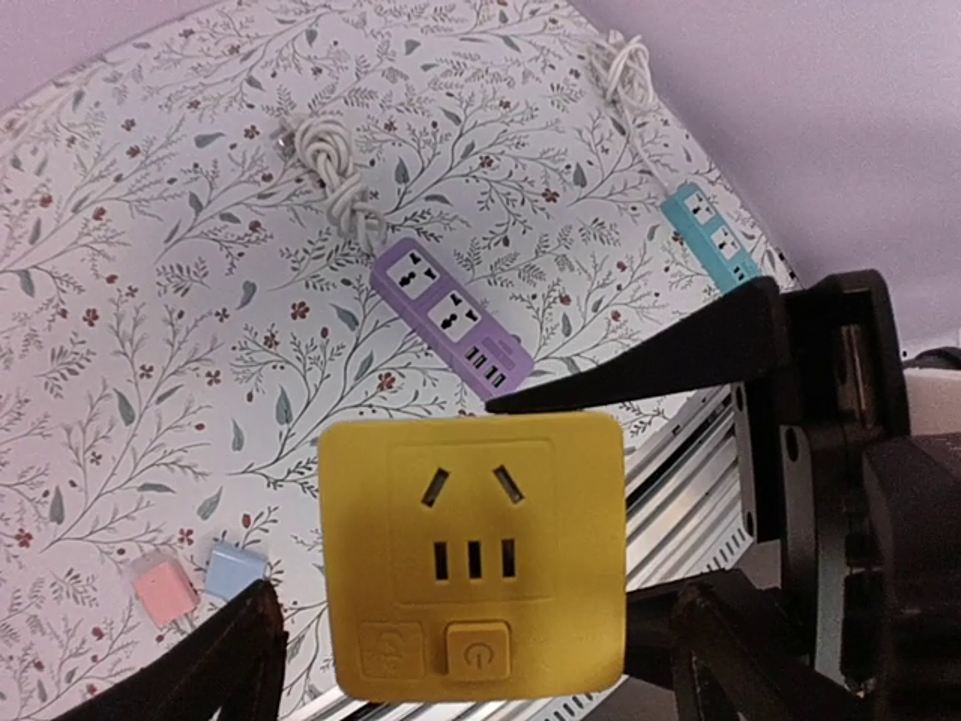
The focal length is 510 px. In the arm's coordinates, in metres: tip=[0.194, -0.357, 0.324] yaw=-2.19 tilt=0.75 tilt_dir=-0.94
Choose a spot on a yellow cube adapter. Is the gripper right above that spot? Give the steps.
Yellow cube adapter: pixel (475, 529)
Where the gripper would land: (477, 617)
Error right in the picture ≈ -0.001 m
Error up in the picture ≈ 0.019 m
Picture right, in the arm's axes = (cos(yaw), sin(yaw)) = (cos(-2.19), sin(-2.19)) = (-0.580, -0.814)
Picture up, in the arm's axes = (-sin(yaw), cos(yaw)) = (0.814, -0.580)
Move = error right · picture right + error up · picture up = -0.001 · (-0.580, -0.814) + 0.019 · (0.814, -0.580) = (0.016, -0.010) m
Target = tip + move = (0.194, -0.357) + (0.016, -0.010) = (0.210, -0.367) m
Length of the move = √(0.016² + (-0.010)²) = 0.019 m
Lined up (within 0.02 m)? 0.019 < 0.02, so yes
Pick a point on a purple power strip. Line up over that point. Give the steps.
Purple power strip: pixel (491, 361)
Where the gripper would land: (477, 617)
Error right in the picture ≈ 0.095 m
Error up in the picture ≈ 0.132 m
Picture right, in the arm's axes = (cos(yaw), sin(yaw)) = (cos(-2.19), sin(-2.19)) = (-0.580, -0.814)
Picture up, in the arm's axes = (-sin(yaw), cos(yaw)) = (0.814, -0.580)
Move = error right · picture right + error up · picture up = 0.095 · (-0.580, -0.814) + 0.132 · (0.814, -0.580) = (0.052, -0.154) m
Target = tip + move = (0.194, -0.357) + (0.052, -0.154) = (0.246, -0.511) m
Length of the move = √(0.052² + (-0.154)²) = 0.163 m
Lined up already (within 0.02 m)? 0.163 ≥ 0.02, so no
